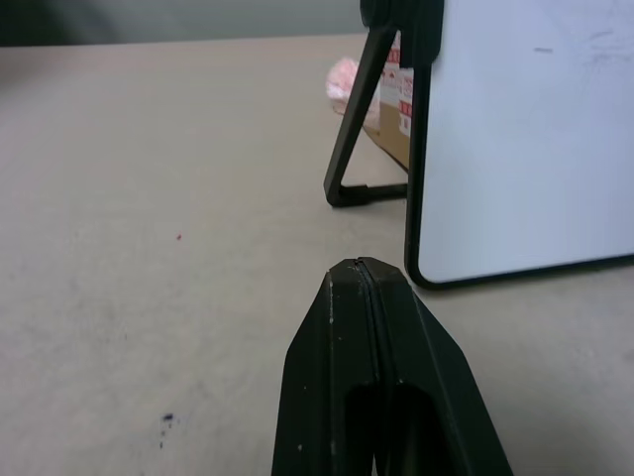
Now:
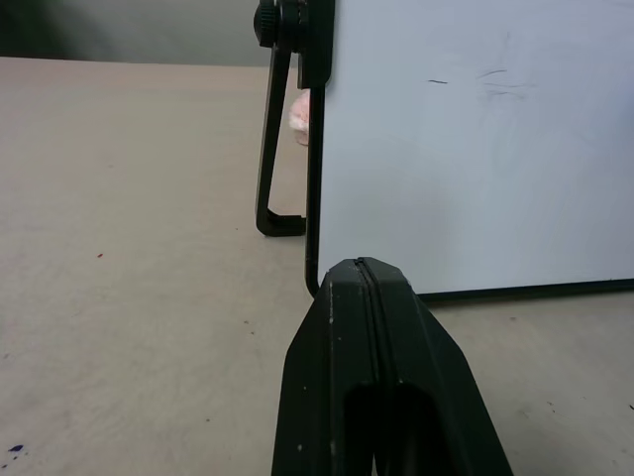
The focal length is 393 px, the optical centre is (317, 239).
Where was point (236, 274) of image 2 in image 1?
[316, 246]
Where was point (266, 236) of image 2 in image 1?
[334, 207]
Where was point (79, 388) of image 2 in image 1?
[204, 362]
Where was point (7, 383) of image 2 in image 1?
[136, 361]
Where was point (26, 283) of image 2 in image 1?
[118, 267]
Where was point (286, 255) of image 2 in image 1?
[359, 225]
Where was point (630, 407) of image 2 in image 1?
out of view
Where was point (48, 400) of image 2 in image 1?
[179, 374]
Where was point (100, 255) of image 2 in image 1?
[179, 236]
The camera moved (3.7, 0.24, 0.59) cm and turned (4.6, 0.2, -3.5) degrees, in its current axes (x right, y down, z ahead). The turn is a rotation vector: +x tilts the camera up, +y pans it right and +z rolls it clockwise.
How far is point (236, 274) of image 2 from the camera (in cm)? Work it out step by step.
Match in image 1: (316, 246)
Lens distortion: small
With the camera's turn undone = (316, 246) rotated by (-4.6, -0.2, 3.5) degrees = (313, 278)
Shift in x = 313 - 236 = 77 px
Pixels from centre = 313 - 317 = -4 px
Depth = (focal length * move right - pixels from centre * move ahead) / shift = (393 * 3.7 - (-4) * 0.59) / 77 = (1454.1 - (-2.36)) / 77 = 1456.46 / 77 = 18.9 cm
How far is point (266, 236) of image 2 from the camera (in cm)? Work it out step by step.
Match in image 1: (334, 207)
Lens distortion: small
With the camera's turn undone = (334, 207) rotated by (-4.6, -0.2, 3.5) degrees = (334, 240)
Shift in x = 334 - 266 = 68 px
Pixels from centre = 334 - 317 = 17 px
Depth = (focal length * move right - pixels from centre * move ahead) / shift = (393 * 3.7 - 17 * 0.59) / 68 = (1454.1 - 10.03) / 68 = 1444.07 / 68 = 21.2 cm
